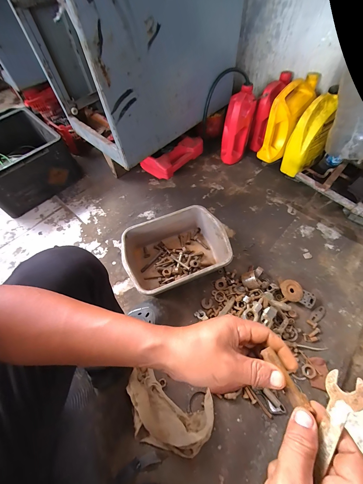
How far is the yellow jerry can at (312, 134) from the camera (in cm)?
86.9
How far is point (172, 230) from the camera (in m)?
0.719
